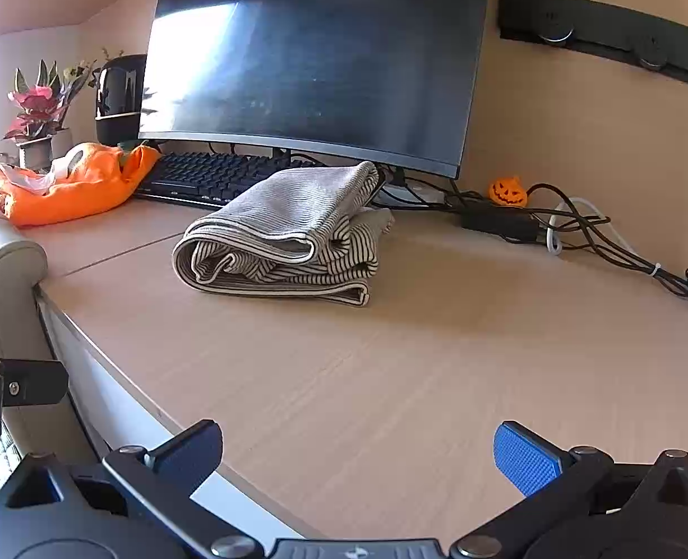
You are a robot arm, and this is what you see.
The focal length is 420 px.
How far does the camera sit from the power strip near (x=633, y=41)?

399 millimetres.

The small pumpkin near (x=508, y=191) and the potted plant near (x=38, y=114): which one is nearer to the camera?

The small pumpkin.

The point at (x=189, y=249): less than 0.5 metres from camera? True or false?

True.

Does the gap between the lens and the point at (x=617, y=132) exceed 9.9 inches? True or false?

True.

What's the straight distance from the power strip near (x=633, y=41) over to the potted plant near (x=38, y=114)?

1308 millimetres.

